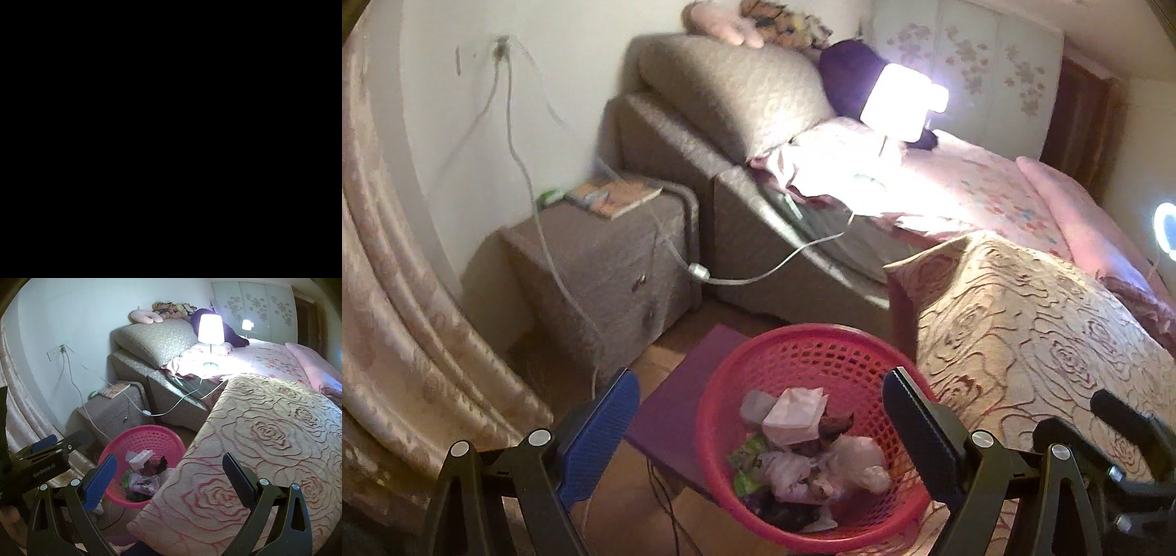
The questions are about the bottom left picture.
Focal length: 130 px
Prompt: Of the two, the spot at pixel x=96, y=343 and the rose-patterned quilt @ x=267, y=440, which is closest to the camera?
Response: The rose-patterned quilt @ x=267, y=440 sits closer.

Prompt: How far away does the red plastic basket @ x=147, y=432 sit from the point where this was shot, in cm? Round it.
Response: The depth is 34 cm.

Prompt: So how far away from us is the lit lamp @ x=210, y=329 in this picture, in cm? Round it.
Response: About 62 cm from the camera.

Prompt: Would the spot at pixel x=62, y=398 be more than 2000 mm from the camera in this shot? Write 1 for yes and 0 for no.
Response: 0

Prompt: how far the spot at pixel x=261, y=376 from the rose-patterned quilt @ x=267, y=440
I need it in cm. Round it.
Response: It comes to 66 cm.

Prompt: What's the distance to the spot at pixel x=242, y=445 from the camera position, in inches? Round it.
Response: The depth is 7 in.

